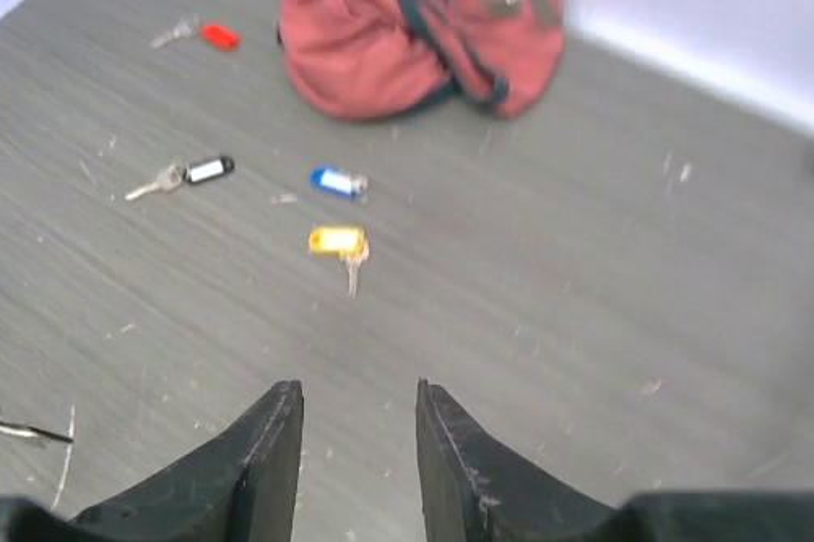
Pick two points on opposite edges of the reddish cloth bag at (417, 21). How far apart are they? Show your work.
Actual size ≈ 27.5 cm
Endpoints: (280, 21), (561, 21)
Apparent size = 561 - 280 = 281 px
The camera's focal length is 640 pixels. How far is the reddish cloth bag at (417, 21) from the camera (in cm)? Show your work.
Distance from the camera = focal length * actual size / apparent size = 640 * 27.5 / 281 = 62.6 cm
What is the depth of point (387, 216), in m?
0.555
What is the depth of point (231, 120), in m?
0.613
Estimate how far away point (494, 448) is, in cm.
10.1
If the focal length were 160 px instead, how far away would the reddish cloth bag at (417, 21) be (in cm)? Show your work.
Distance from the camera = focal length * actual size / apparent size = 160 * 27.5 / 281 = 15.7 cm
